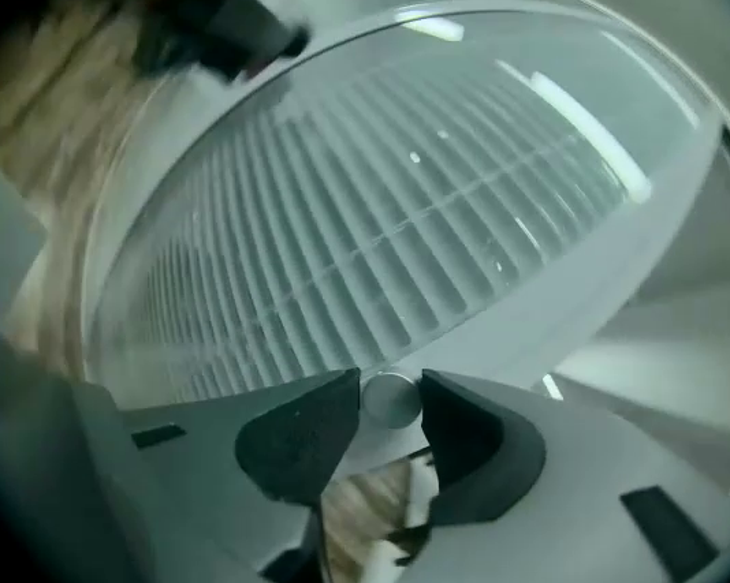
**Question:** Need depth of pixel (x=350, y=306) from the camera.
**Answer:** Approx. 15.4 cm.

**Question:** The slats at (x=402, y=228) is how far from the camera?
**Answer:** Approx. 14.7 cm.

**Question:** Out of pixel (x=432, y=157) and pixel (x=509, y=208), which is closer in?
**Answer:** Pixel (x=509, y=208).

